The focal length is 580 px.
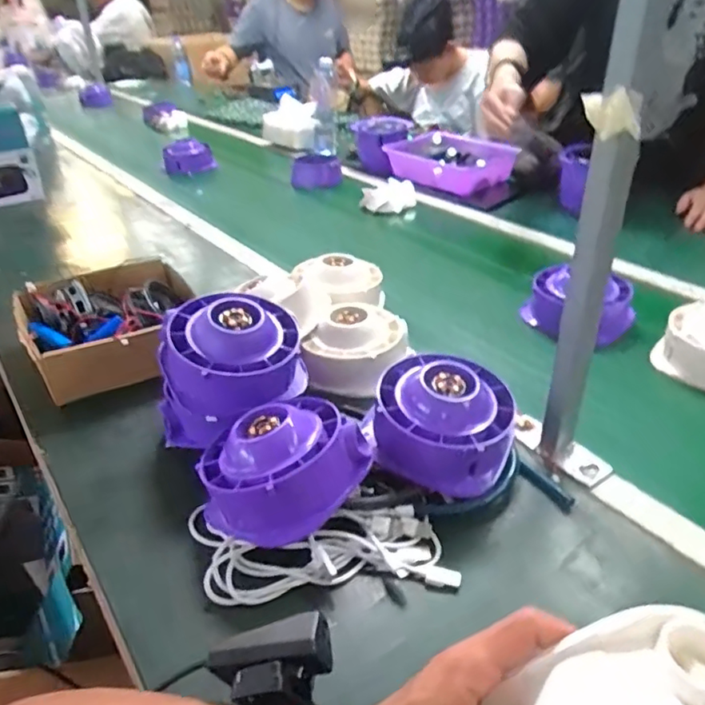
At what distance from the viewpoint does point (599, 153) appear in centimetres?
40.8

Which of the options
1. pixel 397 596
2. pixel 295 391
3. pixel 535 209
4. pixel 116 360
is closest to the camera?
pixel 397 596

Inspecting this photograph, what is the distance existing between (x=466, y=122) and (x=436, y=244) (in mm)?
1007

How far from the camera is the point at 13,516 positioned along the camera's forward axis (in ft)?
2.578

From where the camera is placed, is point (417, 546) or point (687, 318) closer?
point (417, 546)

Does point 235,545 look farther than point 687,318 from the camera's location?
No

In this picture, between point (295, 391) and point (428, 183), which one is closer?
point (295, 391)

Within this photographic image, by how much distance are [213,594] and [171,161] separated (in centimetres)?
146.5

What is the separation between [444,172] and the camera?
1326mm

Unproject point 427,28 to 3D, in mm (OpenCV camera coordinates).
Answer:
(220, -952, 1714)

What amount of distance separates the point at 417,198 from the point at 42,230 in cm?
77.7

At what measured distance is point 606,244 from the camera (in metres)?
0.459

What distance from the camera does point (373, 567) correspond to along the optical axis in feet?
1.577

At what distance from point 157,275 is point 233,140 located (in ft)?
3.852

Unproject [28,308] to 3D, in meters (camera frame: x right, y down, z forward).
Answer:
(-0.451, -0.061, 0.811)

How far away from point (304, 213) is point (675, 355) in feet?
2.856

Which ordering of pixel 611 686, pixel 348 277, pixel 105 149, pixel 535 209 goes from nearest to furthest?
pixel 611 686
pixel 348 277
pixel 535 209
pixel 105 149

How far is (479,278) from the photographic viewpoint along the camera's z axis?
3.347ft

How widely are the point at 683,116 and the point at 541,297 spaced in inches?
26.20

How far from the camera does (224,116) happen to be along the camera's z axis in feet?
7.562

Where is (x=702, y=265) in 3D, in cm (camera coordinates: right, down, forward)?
(58.9, -14.6, 98.3)

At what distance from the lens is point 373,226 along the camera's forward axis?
3.963 feet

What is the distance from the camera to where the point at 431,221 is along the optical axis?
119.6 centimetres
